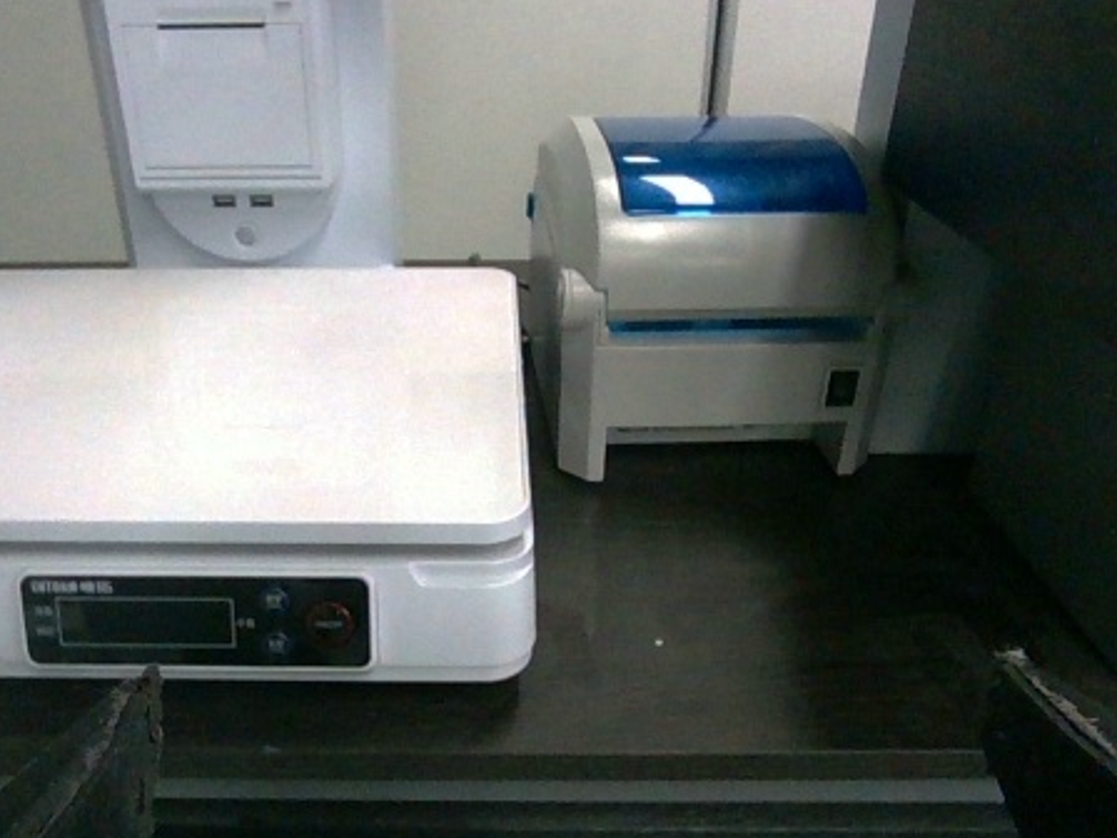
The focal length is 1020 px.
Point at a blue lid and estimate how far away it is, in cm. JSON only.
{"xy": [744, 180], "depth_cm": 50.0}
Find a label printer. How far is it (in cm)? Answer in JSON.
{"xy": [711, 255], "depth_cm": 49.5}
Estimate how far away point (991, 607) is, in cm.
46.2
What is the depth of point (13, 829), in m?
0.078
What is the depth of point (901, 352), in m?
0.534
